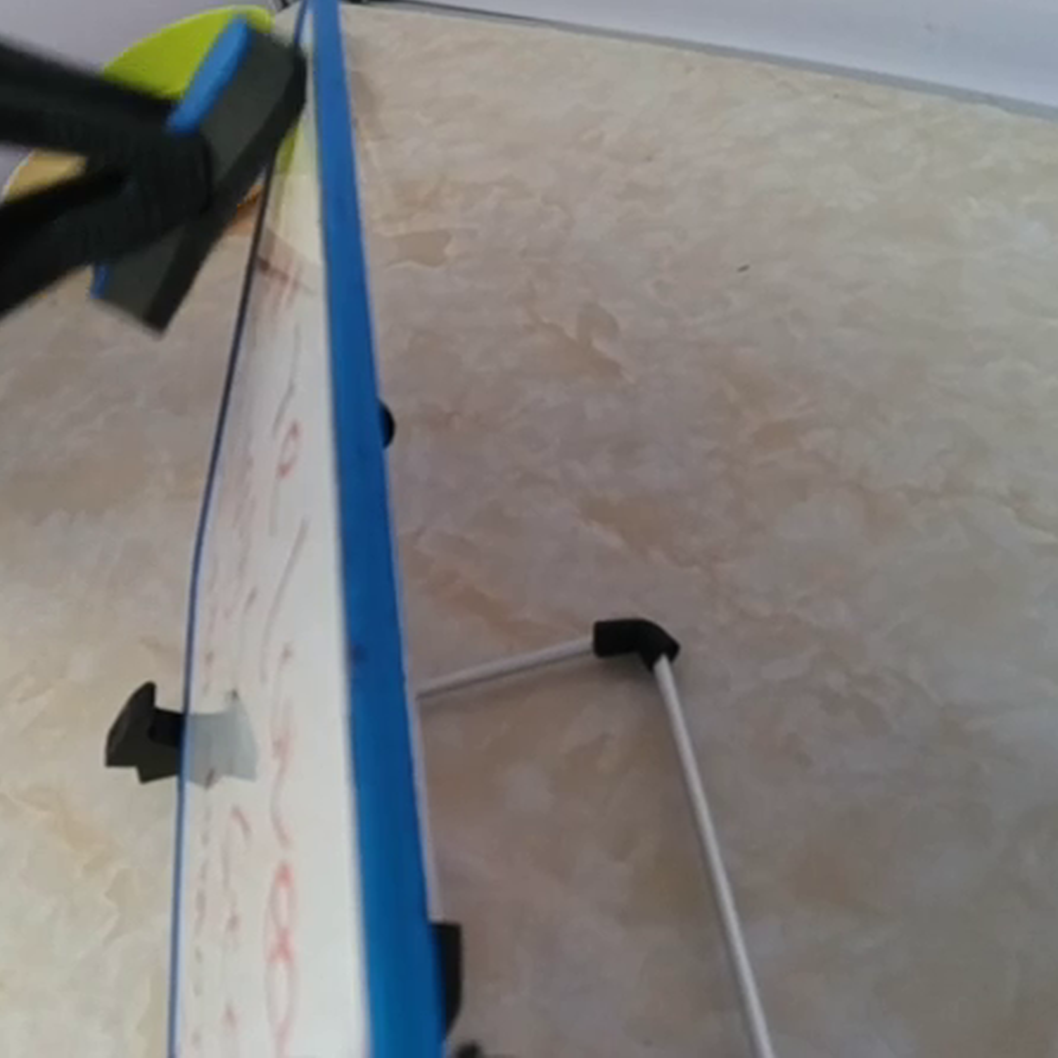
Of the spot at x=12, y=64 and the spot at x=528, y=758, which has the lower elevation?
spot at x=528, y=758

